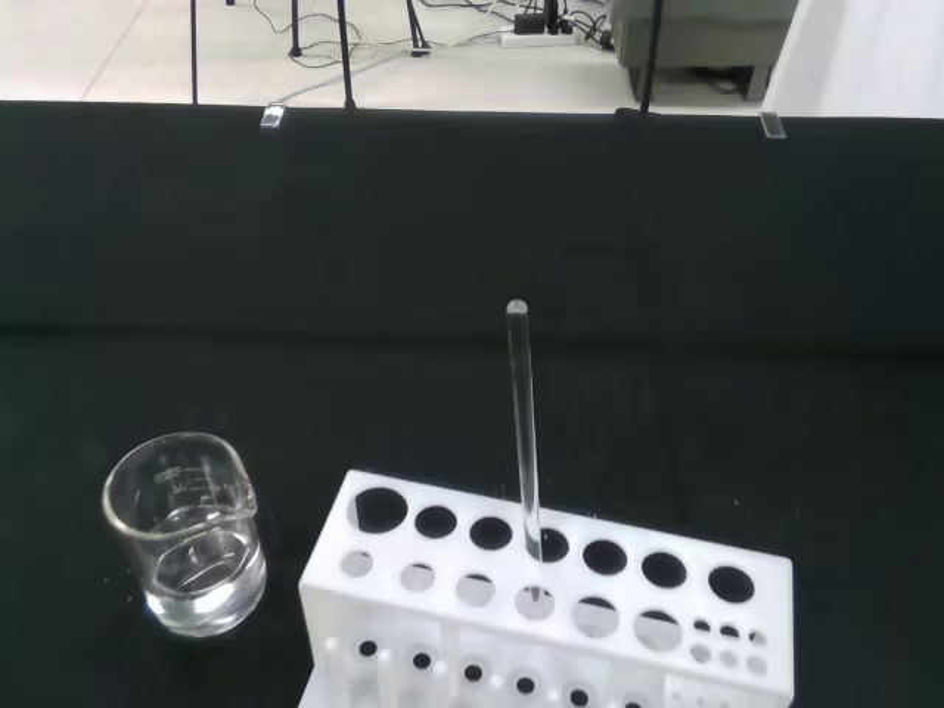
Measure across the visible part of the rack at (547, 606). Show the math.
True size ≈ 23.0 cm
Edges: (300, 589), (791, 589)
Size in the image = 791 − 300 = 491 px
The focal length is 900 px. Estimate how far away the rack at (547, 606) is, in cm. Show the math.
Distance = focal length × true size ÷ size in the image = 900 × 23.0 ÷ 491 = 42.2 cm
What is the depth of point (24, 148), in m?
0.852
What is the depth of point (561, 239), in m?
0.762
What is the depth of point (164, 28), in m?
2.686
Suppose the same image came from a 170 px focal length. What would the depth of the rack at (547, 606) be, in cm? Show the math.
Distance = focal length × true size ÷ size in the image = 170 × 23.0 ÷ 491 = 8.0 cm
